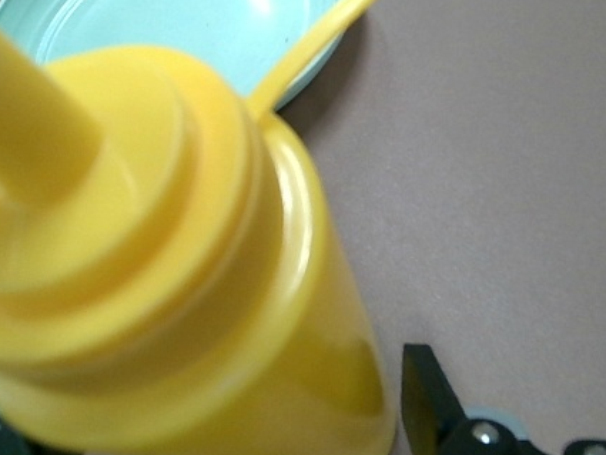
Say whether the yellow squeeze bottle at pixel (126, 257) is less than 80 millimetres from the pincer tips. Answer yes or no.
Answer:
no
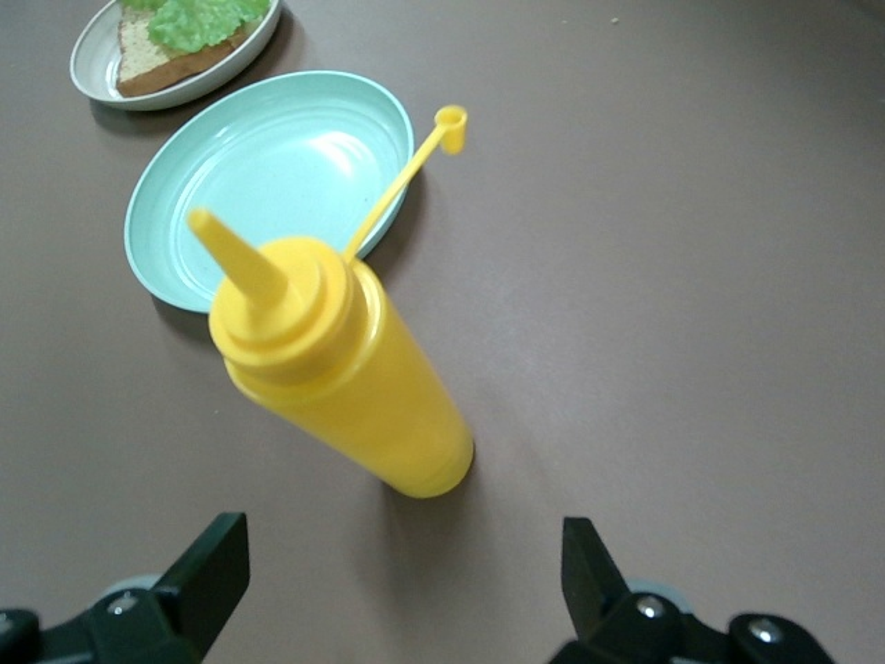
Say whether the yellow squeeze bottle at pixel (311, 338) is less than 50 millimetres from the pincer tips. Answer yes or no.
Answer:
no
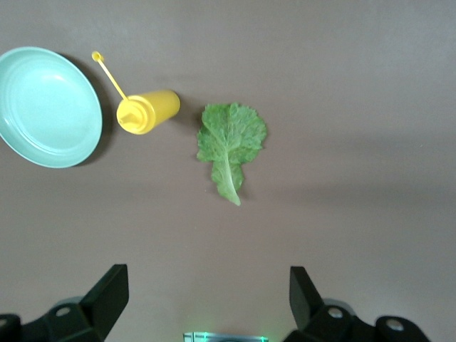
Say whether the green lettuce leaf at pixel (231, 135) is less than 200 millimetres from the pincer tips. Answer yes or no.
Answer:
no
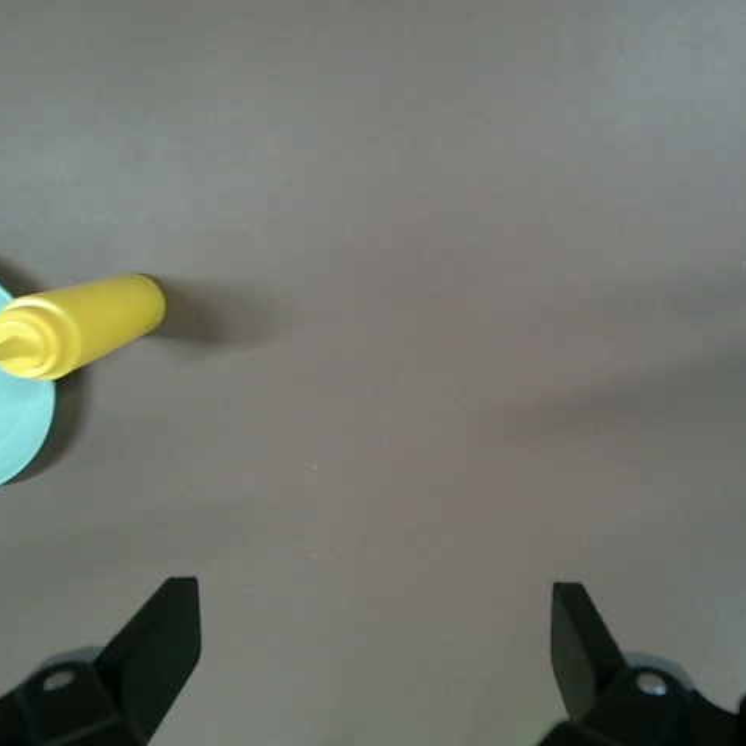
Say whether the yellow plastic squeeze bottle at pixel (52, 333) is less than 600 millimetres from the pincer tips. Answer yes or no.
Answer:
yes
